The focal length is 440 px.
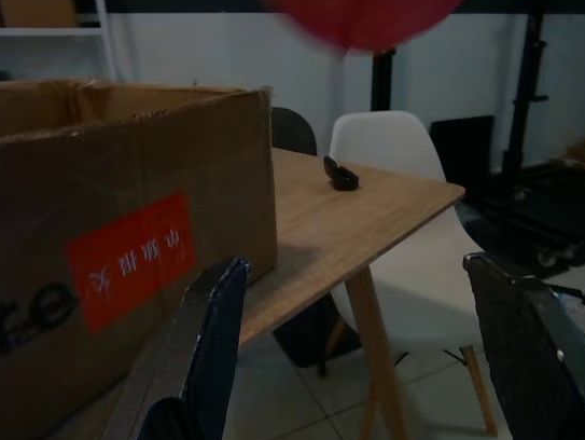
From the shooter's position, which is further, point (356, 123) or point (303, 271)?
point (356, 123)

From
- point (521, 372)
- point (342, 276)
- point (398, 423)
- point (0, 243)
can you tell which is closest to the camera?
point (521, 372)

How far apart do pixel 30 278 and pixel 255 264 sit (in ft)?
0.720

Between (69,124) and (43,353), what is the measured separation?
1.148 ft

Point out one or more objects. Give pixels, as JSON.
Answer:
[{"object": "white chair", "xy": [429, 266]}]

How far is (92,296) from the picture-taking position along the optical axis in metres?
0.294

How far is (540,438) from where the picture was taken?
0.243 ft

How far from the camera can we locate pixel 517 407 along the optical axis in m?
0.082

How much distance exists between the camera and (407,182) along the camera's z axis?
2.395 ft

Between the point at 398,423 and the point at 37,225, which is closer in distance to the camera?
the point at 37,225

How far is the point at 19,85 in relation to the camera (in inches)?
19.47

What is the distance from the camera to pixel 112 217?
29.5 centimetres

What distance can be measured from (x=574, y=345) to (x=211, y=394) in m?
0.062

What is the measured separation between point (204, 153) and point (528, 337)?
1.013 feet

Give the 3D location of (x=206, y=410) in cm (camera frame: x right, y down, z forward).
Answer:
(-1.4, 3.2, 7.5)

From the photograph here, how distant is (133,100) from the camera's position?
0.482 metres

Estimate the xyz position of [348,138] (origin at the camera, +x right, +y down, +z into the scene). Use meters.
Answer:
(0.134, -0.194, 1.039)

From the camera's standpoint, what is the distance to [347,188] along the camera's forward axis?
694 millimetres
